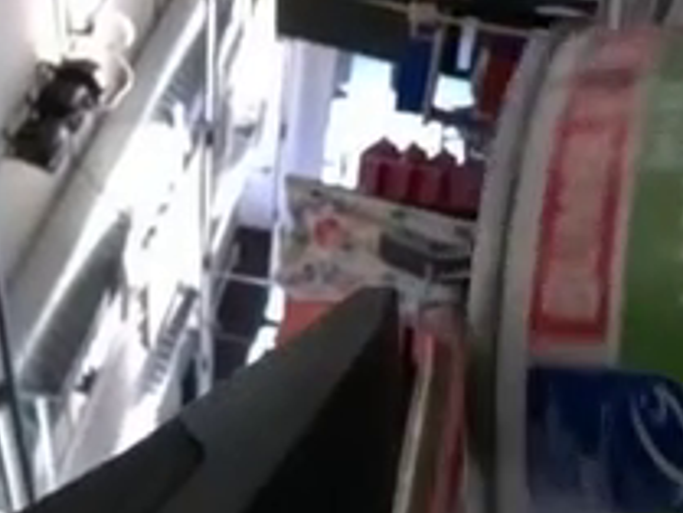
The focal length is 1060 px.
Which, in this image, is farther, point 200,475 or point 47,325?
point 47,325

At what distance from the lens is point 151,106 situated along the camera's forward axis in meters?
4.340

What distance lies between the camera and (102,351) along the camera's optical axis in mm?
4429

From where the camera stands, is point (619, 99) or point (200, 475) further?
point (619, 99)

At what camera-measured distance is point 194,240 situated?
15.271 feet

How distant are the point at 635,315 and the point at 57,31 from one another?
435.0cm

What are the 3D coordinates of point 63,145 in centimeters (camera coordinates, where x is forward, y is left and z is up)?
(413.5, 101.0, 42.0)

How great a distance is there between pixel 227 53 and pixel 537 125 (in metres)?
4.394

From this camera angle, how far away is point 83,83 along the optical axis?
415.9cm

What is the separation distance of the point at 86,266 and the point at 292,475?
4.274 m

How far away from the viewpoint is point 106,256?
430.8cm

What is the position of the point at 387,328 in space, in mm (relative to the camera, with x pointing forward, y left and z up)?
(93, -4, -6)

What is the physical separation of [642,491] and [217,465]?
0.042 m

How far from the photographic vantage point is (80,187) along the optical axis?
4313mm

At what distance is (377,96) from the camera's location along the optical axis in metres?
4.616

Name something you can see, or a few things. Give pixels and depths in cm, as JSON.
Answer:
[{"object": "green-labelled light tuna tin", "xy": [632, 347], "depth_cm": 9.3}]

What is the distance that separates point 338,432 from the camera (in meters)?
0.078
